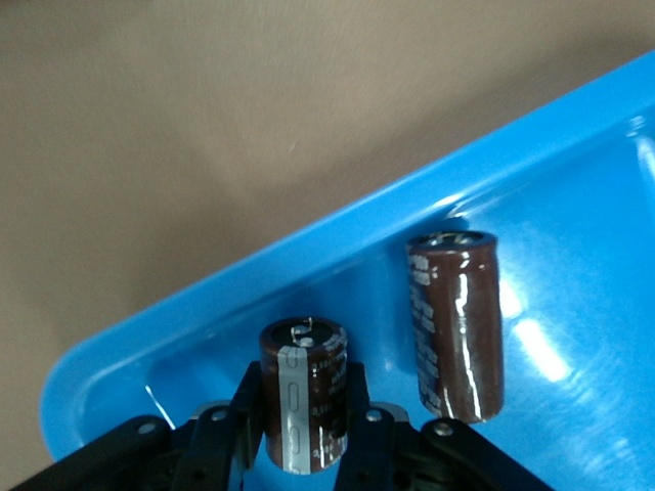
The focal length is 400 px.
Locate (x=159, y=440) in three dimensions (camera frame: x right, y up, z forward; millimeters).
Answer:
(-47, -52, 108)

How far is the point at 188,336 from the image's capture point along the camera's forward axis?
0.129 metres

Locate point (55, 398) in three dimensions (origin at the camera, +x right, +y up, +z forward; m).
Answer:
(-0.092, -0.050, 0.132)

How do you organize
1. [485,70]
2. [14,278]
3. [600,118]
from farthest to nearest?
[14,278] > [485,70] > [600,118]

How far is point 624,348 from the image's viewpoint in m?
0.154

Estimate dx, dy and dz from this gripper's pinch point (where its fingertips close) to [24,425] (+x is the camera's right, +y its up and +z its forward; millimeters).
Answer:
(-122, -13, 6)

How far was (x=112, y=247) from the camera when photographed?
152 mm

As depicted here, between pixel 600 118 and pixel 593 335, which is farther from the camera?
pixel 593 335

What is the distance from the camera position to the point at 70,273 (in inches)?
6.08

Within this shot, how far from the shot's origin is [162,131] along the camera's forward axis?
142mm

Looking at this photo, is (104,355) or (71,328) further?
(71,328)

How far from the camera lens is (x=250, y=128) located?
0.141 metres

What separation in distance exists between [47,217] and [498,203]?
0.554ft

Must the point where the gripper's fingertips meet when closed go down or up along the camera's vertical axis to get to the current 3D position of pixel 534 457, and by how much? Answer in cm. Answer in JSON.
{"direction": "down", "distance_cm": 2.6}

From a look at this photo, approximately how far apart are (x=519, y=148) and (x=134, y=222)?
135 mm

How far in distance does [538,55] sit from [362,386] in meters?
0.128

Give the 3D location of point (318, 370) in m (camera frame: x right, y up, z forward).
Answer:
(-0.004, -0.038, 0.124)

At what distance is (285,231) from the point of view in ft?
0.488

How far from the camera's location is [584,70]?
0.134 meters

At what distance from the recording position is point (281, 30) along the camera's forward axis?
0.133 m

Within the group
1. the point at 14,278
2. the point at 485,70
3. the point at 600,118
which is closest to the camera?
the point at 600,118

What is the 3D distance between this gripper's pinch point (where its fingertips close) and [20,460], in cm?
13.0

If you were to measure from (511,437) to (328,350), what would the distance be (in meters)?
0.097

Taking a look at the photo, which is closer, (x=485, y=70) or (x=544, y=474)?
(x=485, y=70)

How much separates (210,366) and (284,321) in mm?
42

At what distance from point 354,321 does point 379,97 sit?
83 millimetres

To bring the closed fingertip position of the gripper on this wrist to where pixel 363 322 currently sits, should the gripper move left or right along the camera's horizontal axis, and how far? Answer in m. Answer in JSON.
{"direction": "right", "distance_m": 0.023}
